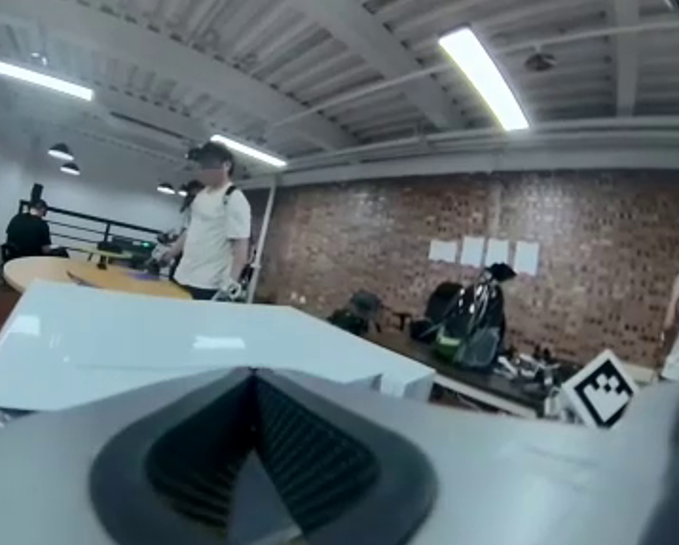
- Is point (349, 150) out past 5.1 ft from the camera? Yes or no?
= yes
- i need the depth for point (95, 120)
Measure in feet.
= 8.7
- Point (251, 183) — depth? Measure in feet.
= 14.3
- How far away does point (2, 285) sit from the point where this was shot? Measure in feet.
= 5.1
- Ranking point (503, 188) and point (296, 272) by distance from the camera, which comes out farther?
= point (296, 272)
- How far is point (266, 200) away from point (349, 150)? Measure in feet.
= 6.1
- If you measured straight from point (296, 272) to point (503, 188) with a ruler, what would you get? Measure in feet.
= 9.0
